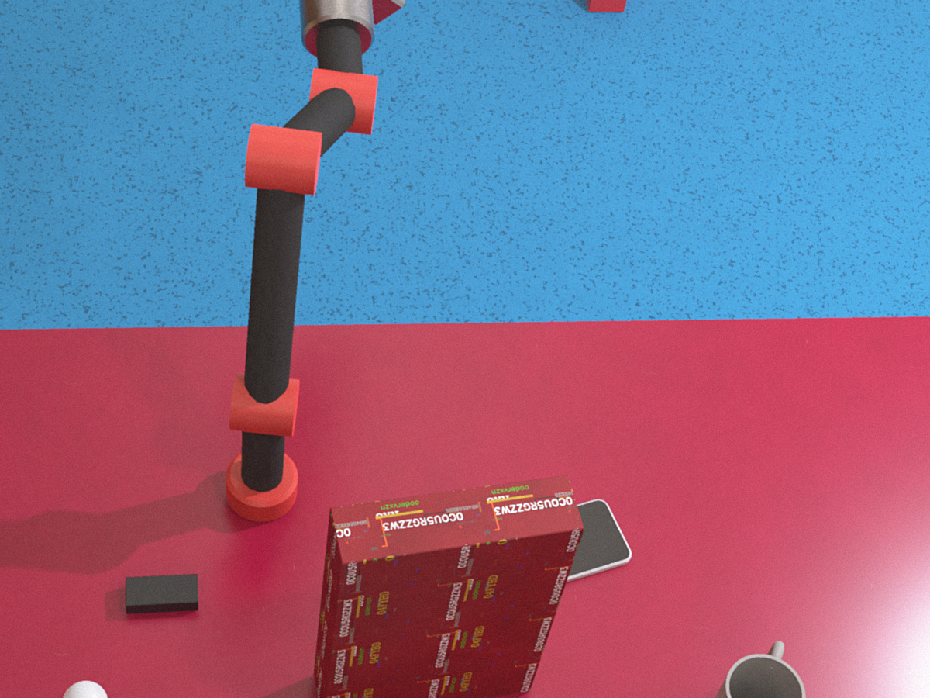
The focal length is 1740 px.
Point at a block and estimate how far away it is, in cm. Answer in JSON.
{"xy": [161, 593], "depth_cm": 160.9}
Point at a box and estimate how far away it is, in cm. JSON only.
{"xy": [444, 591], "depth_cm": 140.6}
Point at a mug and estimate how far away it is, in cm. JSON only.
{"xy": [762, 677], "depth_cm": 158.1}
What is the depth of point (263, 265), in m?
1.471
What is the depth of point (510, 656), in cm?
153.9
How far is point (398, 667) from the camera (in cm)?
150.5
